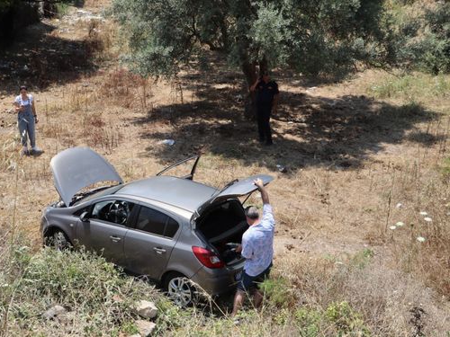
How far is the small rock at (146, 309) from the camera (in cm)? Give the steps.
Endpoints: (135, 310), (158, 310)
True size ≈ 24.7 cm
Size in pixels = 158 - 135 = 23 px
Focal length ≈ 550 px
Depth = focal length * true size / size in pixels = 550 * 24.7 / 23 = 590.7 cm
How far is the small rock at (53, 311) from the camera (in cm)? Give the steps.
Endpoints: (42, 317), (64, 307)
True size ≈ 23.4 cm
Size in pixels = sqrt((64 - 42)^2 + (317 - 307)^2) = 24 px
Depth = focal length * true size / size in pixels = 550 * 23.4 / 24 = 536.2 cm
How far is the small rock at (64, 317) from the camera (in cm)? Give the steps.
Endpoints: (56, 317), (74, 317)
True size ≈ 18.3 cm
Size in pixels = 74 - 56 = 18 px
Depth = focal length * true size / size in pixels = 550 * 18.3 / 18 = 559.2 cm
